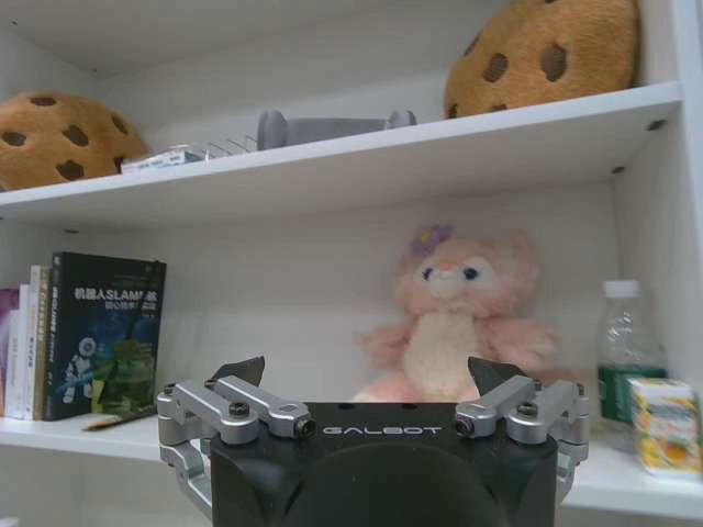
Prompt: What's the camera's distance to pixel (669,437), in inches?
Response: ~14.7 in.

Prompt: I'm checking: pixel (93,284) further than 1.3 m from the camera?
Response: No.

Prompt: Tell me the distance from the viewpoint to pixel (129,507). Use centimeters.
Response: ~80.6 cm.

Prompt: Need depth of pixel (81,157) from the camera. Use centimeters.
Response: ~71.4 cm.

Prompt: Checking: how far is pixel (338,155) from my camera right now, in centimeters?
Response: ~47.1 cm.

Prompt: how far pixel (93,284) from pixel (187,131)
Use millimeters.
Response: ~343 mm.

